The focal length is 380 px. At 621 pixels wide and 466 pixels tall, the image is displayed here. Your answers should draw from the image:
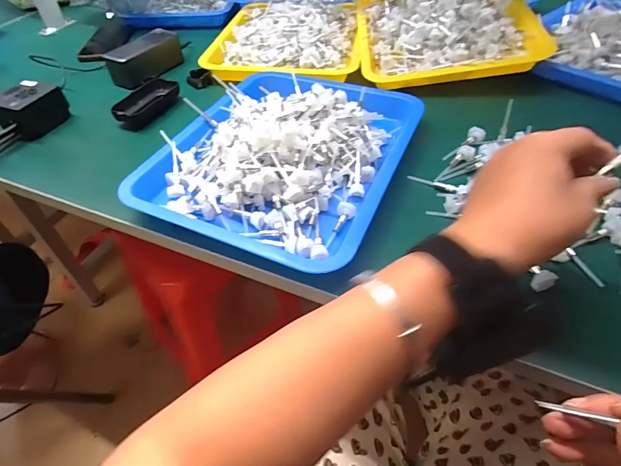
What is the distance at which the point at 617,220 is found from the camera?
1.242 ft

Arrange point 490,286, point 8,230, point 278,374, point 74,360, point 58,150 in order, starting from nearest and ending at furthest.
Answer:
point 278,374 → point 490,286 → point 58,150 → point 74,360 → point 8,230

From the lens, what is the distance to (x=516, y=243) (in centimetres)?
21.9

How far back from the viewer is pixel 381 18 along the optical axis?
64.1cm

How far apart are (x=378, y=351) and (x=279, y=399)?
5.8 centimetres

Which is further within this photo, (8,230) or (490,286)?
(8,230)

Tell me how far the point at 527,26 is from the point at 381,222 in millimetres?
427

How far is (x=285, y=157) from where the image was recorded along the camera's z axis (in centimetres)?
40.7

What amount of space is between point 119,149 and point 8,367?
2.502 ft

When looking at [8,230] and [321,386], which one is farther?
[8,230]

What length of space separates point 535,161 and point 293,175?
0.214 metres

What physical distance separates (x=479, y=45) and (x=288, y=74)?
0.286m

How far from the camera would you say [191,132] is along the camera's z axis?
0.471 meters

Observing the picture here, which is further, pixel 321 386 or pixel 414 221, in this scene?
pixel 414 221

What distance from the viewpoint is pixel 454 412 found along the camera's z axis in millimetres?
539

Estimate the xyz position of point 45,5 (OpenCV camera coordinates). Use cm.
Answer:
(-58.7, -50.2, 78.2)

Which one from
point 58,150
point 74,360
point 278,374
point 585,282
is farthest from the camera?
point 74,360

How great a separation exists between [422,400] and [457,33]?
23.49 inches

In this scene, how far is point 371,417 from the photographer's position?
19.30 inches

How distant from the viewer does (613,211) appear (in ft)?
1.259

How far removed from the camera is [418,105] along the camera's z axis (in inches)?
19.37

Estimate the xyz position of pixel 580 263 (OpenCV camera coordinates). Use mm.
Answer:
(238, 27, 356)

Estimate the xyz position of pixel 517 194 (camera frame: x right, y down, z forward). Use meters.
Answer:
(0.124, -0.023, 0.239)
